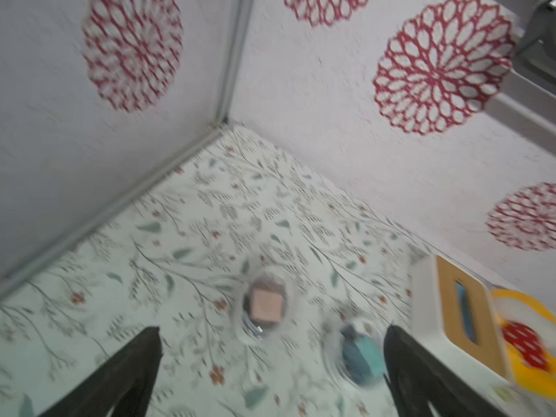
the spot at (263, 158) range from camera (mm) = 535
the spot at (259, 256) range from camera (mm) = 378
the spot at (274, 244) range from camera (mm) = 401
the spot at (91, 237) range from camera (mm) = 311
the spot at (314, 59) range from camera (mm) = 483
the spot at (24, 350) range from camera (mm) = 228
